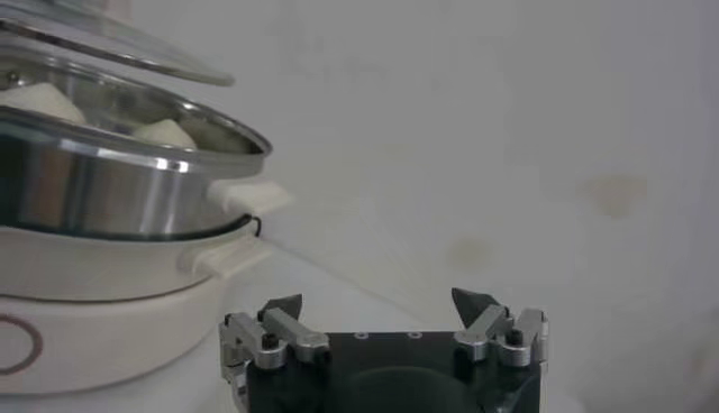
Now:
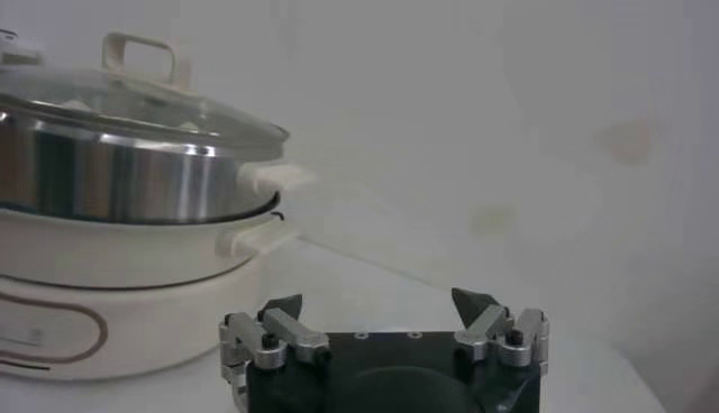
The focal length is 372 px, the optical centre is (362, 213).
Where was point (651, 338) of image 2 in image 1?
[605, 388]
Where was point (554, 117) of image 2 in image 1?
[540, 161]
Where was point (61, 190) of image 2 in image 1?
[7, 193]
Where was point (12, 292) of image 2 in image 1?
out of view
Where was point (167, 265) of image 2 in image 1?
[121, 280]
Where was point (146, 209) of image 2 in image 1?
[104, 222]
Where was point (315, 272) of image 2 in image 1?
[282, 285]
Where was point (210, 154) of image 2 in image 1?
[182, 169]
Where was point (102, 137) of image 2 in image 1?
[62, 143]
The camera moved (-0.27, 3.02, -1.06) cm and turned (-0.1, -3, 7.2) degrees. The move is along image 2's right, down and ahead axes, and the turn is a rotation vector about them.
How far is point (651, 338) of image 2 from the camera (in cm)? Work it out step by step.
Same point in image 1: (605, 388)
Lens distortion: small
Corrected for the turn = (605, 388) rotated by (0.1, 3, -7.2) degrees = (655, 360)
Shift in y = 360 - 338 = 22 px
Pixels from centre = 360 - 213 = 147 px
Depth = (focal length · move down - pixels from centre · move ahead) / shift = (372 · 3.02 - 147 · (-1.06)) / 22 = (1123.44 - (-155.82)) / 22 = 1279.26 / 22 = 58.1 cm
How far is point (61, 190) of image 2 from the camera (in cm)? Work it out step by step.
Same point in image 1: (7, 193)
Lens distortion: small
Corrected for the turn = (7, 193) rotated by (0.1, 3, -7.2) degrees = (43, 235)
Shift in y = 235 - 190 = 45 px
Pixels from centre = 235 - 213 = 22 px
Depth = (focal length · move down - pixels from centre · move ahead) / shift = (372 · 3.02 - 22 · (-1.06)) / 45 = (1123.44 - (-23.32)) / 45 = 1146.76 / 45 = 25.5 cm
